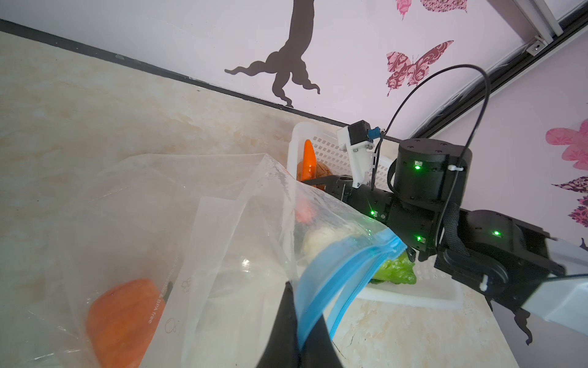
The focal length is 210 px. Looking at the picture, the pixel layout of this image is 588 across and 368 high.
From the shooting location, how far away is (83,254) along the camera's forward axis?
0.24 metres

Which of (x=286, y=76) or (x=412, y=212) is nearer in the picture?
(x=412, y=212)

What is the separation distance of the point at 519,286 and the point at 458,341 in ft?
1.24

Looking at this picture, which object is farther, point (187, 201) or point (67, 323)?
point (187, 201)

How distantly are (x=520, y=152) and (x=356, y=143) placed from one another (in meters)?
0.61

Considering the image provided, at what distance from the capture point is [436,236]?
22.5 cm

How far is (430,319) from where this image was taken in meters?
0.44

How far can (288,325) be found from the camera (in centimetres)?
6.7

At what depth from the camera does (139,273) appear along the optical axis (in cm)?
25.5

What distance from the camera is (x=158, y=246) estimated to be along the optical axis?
0.28 metres

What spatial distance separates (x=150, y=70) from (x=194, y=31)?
0.12 m

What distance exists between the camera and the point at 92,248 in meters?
0.25

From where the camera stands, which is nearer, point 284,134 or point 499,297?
point 499,297

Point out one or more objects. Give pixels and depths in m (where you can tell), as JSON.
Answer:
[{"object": "orange pumpkin", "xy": [124, 318], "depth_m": 0.200}, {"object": "light blue zipper", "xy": [344, 270]}]

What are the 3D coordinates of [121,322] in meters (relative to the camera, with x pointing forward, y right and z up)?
(0.198, -0.170, -0.133)

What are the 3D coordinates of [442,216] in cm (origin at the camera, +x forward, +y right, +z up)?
(22.0, 15.5, -4.1)

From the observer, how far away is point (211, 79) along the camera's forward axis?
1.567 feet

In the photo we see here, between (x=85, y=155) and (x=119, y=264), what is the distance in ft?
0.51
